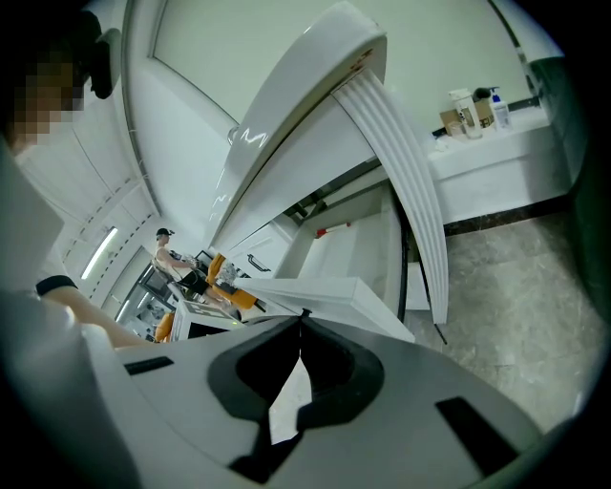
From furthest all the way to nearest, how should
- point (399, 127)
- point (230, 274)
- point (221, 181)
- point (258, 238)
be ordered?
point (230, 274)
point (258, 238)
point (221, 181)
point (399, 127)

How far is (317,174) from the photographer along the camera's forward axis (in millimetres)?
201

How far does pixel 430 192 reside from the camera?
5.81 inches

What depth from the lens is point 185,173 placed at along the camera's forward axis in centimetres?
116.5

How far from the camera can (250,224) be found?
0.397m

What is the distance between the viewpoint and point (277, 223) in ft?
1.233

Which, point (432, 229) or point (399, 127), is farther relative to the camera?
point (432, 229)

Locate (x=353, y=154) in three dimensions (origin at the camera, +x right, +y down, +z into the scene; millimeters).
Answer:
(62, -117, 157)

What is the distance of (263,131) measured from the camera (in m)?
0.141

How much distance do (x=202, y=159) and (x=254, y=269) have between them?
1009 mm

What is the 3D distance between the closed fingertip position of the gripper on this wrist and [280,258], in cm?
40.2

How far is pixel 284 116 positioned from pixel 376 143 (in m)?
0.107

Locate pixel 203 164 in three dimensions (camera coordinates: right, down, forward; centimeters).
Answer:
(-83.1, -68.9, 96.7)

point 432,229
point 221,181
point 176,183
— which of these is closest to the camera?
point 432,229

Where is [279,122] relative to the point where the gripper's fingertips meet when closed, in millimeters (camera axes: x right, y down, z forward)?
(-20, -188, 21)

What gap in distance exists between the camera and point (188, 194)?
4.863 feet

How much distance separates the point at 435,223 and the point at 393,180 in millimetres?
98

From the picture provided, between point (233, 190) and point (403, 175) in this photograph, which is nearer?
point (403, 175)

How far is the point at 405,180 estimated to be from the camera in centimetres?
15.3

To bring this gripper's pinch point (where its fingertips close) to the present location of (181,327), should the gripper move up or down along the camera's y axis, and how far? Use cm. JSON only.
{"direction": "down", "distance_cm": 2.4}

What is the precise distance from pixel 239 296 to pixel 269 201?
3.691ft

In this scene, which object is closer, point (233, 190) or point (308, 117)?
point (308, 117)

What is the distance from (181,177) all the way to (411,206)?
2.008 meters

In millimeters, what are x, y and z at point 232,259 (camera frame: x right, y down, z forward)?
(-416, 69, 793)

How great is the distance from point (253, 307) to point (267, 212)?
1471 millimetres

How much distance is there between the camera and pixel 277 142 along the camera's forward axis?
17.4cm

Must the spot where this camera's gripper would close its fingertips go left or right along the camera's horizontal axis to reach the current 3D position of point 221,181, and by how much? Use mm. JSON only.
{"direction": "left", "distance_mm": 151}
